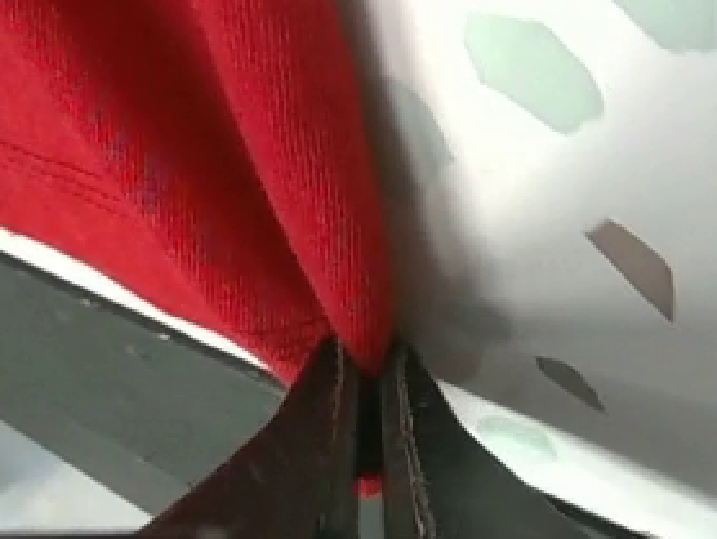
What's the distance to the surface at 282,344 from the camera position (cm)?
14.4cm

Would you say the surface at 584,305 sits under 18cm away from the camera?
Yes

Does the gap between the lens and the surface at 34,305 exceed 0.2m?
Yes

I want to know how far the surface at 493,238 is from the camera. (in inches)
4.7in

